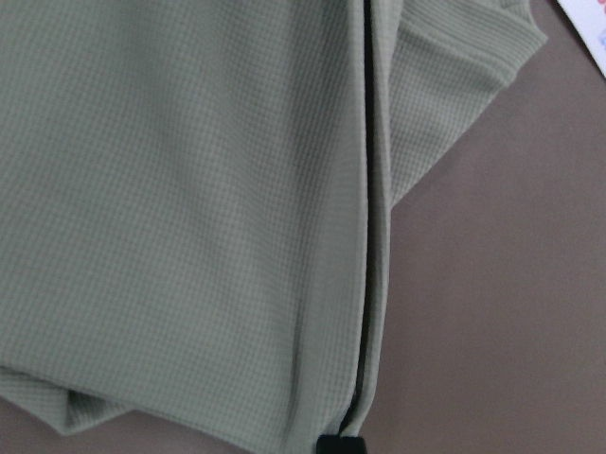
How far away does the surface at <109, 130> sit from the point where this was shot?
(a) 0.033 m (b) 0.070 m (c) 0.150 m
c
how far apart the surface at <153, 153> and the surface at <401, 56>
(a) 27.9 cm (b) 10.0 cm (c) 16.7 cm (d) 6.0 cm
b
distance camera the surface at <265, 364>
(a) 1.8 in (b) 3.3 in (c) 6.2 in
c
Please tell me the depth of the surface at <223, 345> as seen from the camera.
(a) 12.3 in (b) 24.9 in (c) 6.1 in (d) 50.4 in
c
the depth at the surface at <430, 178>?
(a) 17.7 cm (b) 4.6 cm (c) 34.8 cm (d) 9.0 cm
a
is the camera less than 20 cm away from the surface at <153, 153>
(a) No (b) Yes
b
